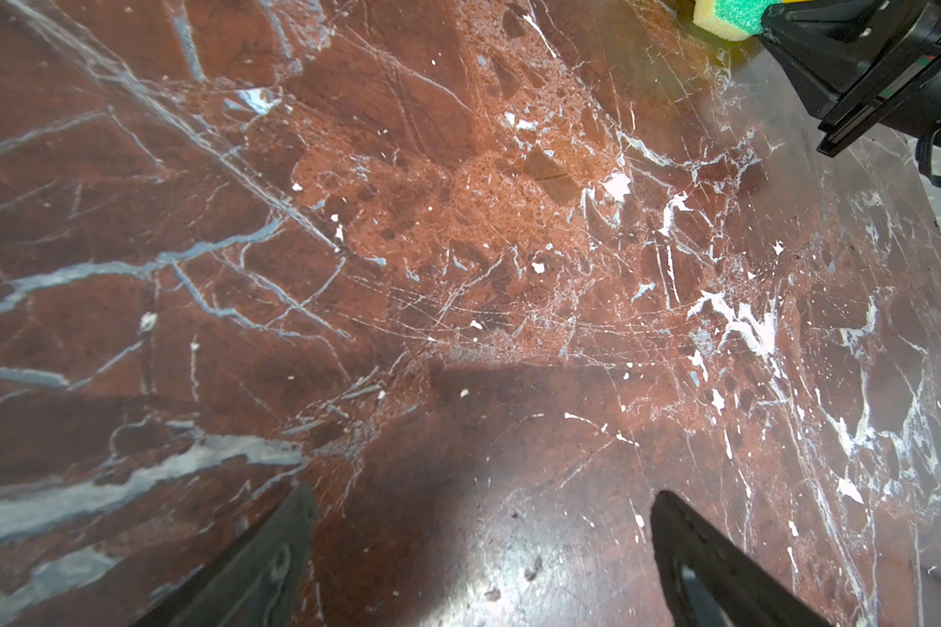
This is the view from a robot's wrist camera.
[request] how far sideways is the green sponge from the tool tip
Options: 8 inches to the right | 8 inches to the left
[reply] 8 inches to the right
[request] In the picture from the camera on the wrist, what's the up/down difference between the green sponge and the gripper's direction line?
Options: 6 inches up | 6 inches down
[reply] 6 inches up
[request] Camera distance of the green sponge?
Options: 6 inches | 19 inches | 11 inches
[reply] 11 inches
[request] The marble at (466, 262) within 7.4 inches of the fingers' ends?
Options: Yes | No
[reply] Yes
